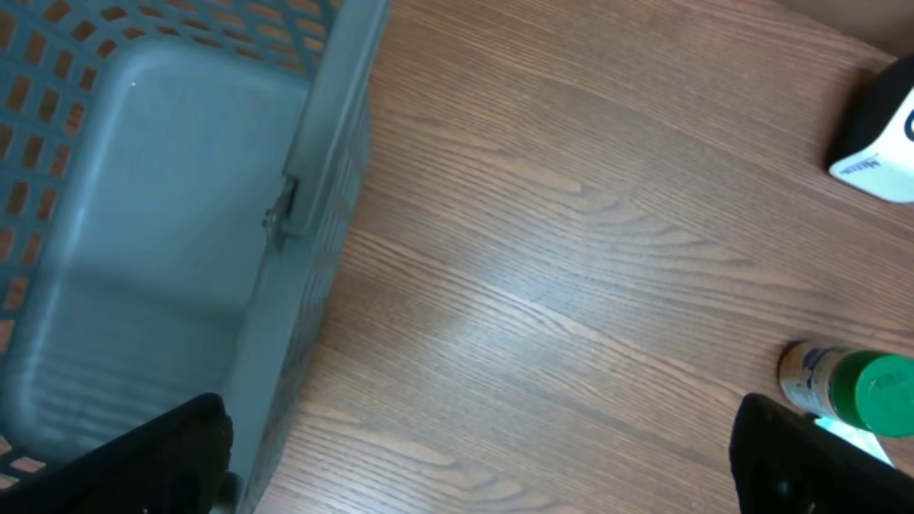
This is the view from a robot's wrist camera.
In the camera image, does the round lid fail to be on the gripper's left?
Answer:
Yes
With the gripper at the image centre, which of its sides is less likely to bump the round lid, right or left?
Answer:
Left
To tow the basket @ (186, 127) toward the nearer side edge of the picture, do you pull it right?
Answer:
No
